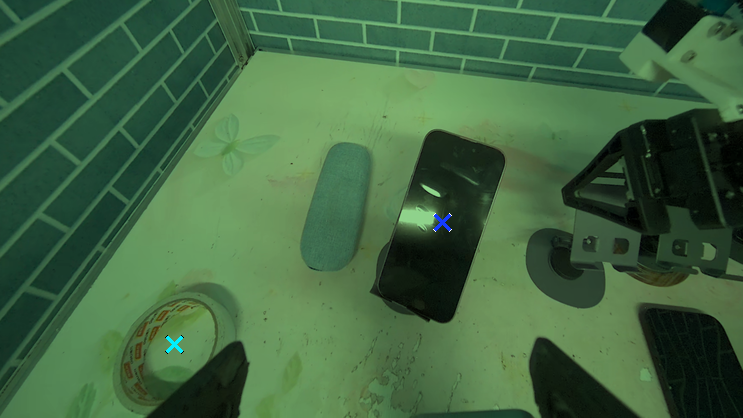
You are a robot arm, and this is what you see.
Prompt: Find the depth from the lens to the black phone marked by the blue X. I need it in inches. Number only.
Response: 9.6

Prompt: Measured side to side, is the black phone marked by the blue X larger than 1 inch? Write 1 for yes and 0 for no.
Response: 1

